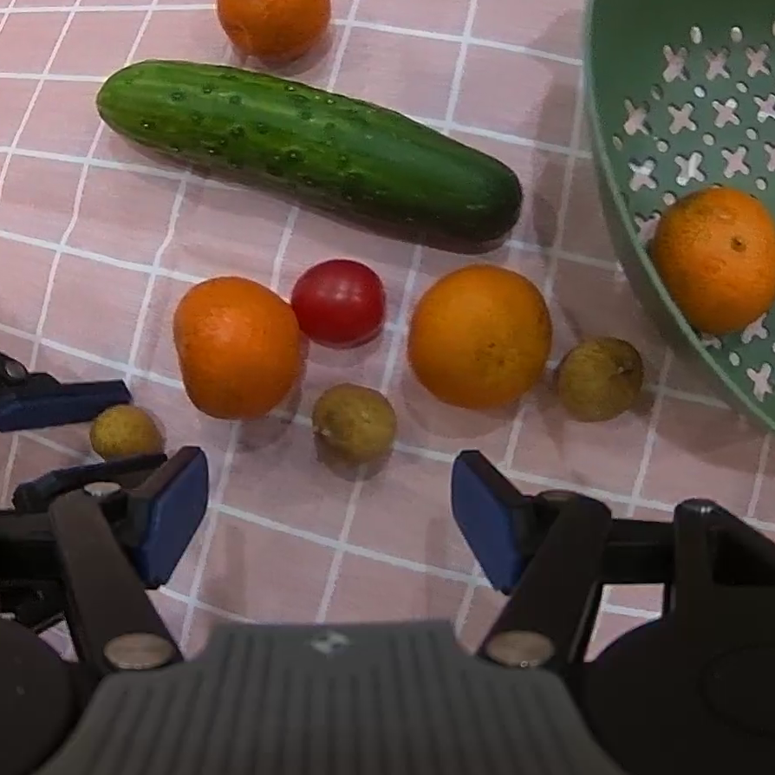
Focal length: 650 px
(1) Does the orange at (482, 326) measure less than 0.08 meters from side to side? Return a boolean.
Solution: true
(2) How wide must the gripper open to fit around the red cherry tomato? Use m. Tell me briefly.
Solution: The physical width of the red cherry tomato comes out to 0.029 meters.
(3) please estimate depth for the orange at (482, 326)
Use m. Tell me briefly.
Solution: The distance between the lens and the orange at (482, 326) is 0.177 meters.
